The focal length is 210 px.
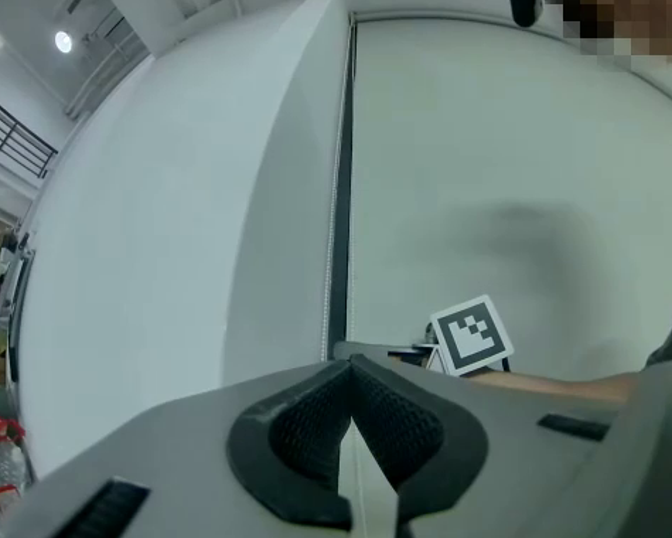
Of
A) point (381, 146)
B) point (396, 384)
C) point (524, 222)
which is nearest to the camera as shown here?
point (396, 384)

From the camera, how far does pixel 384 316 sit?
0.991 ft

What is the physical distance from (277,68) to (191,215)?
228 mm

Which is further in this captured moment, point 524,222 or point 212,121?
point 524,222

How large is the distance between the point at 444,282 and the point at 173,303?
31.9 centimetres

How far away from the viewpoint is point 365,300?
1.035 feet

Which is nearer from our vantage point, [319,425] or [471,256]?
[319,425]

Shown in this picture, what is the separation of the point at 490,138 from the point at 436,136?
115 millimetres

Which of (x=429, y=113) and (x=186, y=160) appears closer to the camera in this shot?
(x=186, y=160)

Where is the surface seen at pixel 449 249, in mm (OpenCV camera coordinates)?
(173, -28, 300)

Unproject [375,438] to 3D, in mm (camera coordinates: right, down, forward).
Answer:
(17, 78, 84)

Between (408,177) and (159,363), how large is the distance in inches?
16.21

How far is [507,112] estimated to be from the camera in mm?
329

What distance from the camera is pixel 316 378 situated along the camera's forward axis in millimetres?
84

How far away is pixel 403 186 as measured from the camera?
346 mm

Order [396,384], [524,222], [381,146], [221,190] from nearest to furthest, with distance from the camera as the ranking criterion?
[396,384] → [221,190] → [524,222] → [381,146]

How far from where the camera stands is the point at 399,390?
72 millimetres

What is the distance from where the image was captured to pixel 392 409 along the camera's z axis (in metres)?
0.07

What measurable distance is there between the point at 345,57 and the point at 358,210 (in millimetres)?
579

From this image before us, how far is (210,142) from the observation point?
7.17 inches

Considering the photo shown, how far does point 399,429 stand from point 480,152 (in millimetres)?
458

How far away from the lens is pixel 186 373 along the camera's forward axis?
0.12m

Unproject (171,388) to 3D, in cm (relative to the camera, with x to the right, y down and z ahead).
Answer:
(-11.5, 8.5, 12.0)
